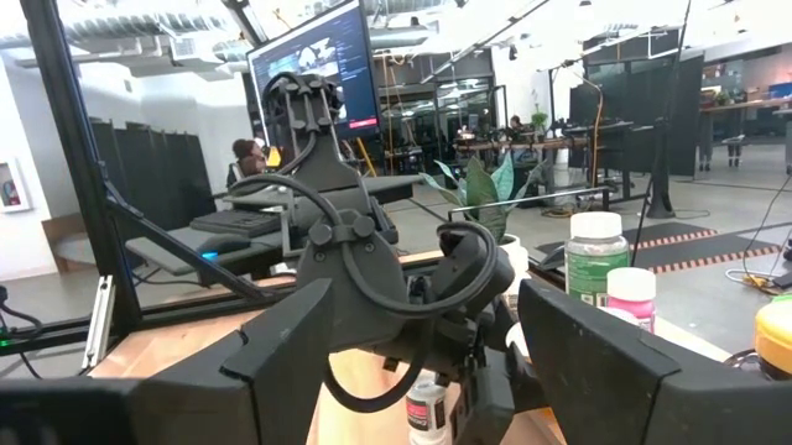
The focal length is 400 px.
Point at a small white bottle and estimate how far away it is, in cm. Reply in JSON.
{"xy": [427, 419], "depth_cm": 32.2}
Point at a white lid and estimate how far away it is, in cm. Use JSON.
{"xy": [631, 279], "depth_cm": 34.9}
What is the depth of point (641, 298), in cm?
34.4
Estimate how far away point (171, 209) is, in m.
4.07
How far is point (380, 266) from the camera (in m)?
0.22
